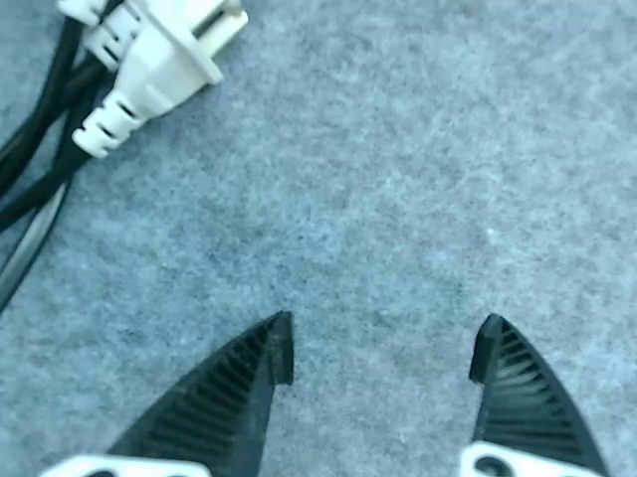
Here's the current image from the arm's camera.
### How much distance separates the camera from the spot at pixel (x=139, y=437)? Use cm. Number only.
8.0

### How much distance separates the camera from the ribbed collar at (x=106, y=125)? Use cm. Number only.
10.5

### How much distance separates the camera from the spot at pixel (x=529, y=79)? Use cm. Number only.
12.7

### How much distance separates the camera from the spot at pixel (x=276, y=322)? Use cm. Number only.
11.1

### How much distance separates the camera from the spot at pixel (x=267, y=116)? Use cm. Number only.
12.1

